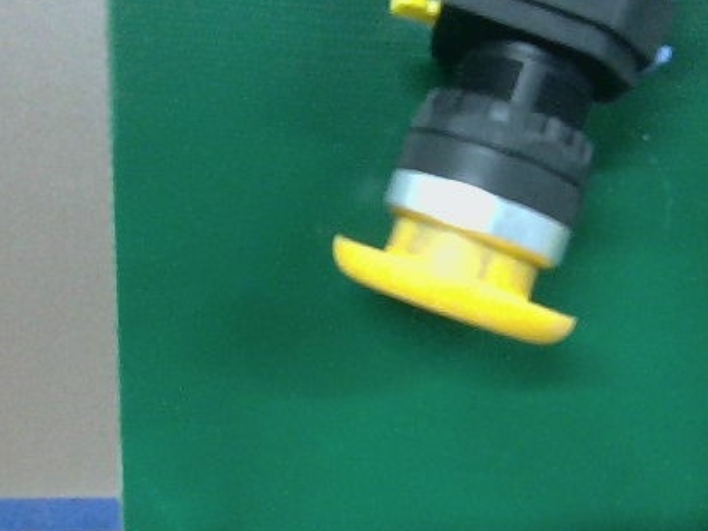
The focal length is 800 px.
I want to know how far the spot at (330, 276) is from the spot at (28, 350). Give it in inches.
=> 4.5 inches
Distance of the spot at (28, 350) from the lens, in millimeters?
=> 216 millimeters
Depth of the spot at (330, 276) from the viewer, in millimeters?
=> 137 millimeters
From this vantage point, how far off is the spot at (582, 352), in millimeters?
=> 137 millimeters
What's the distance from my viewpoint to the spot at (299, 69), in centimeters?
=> 13.4 centimeters
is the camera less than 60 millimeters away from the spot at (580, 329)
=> No
